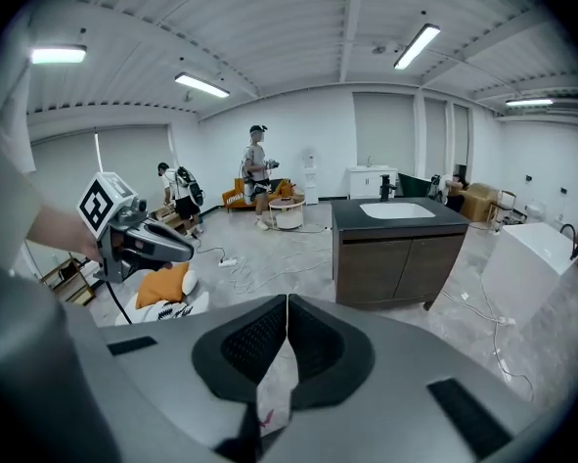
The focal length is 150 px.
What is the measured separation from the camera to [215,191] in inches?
166.84

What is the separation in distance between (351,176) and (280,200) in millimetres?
1579

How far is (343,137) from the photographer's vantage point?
2878 mm

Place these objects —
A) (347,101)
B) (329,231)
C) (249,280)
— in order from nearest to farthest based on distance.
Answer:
(249,280), (329,231), (347,101)

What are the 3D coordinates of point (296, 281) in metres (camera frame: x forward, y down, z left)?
(1.402, 0.485, -0.075)

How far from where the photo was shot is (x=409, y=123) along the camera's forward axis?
7.923 feet

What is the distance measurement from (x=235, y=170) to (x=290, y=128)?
6.175 ft

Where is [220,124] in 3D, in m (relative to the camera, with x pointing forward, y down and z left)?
(3.334, -2.942, 1.914)

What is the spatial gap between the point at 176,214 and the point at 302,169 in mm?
3067

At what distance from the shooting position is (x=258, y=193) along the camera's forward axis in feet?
8.099

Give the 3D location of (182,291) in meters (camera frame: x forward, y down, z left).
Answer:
(0.976, 0.474, 0.830)

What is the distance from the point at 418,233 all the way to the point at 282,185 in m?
3.039

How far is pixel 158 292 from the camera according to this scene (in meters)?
0.924

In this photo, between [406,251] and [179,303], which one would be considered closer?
[406,251]

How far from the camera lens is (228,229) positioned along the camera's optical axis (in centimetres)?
277.8

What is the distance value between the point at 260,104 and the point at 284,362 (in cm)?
456.4

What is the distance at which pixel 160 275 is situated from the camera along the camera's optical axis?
107.9cm

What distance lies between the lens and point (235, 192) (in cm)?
384.5

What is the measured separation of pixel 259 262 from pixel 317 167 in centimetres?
266.0

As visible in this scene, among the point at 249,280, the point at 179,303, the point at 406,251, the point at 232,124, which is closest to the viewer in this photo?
the point at 406,251

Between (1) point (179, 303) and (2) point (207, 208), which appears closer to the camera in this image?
(1) point (179, 303)

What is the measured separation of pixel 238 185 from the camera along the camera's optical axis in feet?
12.655

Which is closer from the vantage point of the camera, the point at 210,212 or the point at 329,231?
the point at 329,231
